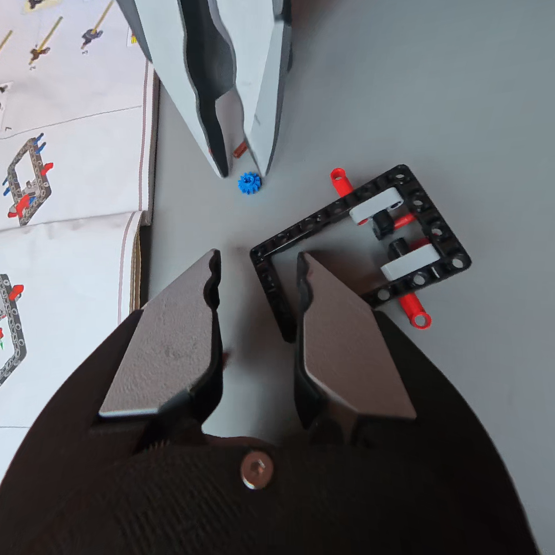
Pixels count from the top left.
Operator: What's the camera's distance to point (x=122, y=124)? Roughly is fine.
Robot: It's about 19 centimeters away.
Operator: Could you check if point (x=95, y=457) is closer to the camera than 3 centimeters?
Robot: No.
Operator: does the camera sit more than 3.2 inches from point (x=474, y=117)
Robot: Yes.
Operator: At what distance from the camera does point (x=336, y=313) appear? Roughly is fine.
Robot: Around 9 centimeters.
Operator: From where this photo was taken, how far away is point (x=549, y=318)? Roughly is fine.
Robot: Looks like 13 centimeters.
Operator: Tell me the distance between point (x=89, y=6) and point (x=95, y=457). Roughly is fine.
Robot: 35 centimeters
